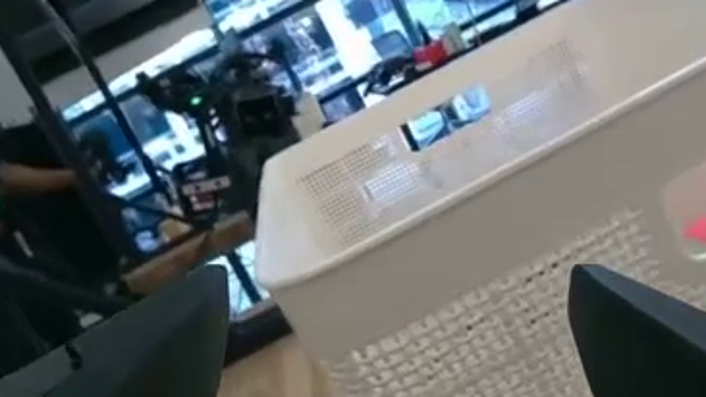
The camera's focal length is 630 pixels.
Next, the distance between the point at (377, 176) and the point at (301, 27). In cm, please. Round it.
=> It comes to 373 cm.
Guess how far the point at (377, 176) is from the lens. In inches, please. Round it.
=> Its depth is about 20 in.
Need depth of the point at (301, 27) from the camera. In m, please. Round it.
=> It's roughly 4.06 m from the lens.
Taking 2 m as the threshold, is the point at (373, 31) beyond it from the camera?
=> yes
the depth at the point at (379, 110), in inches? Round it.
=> That's 20 in.
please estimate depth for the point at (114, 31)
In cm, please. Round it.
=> Around 384 cm.
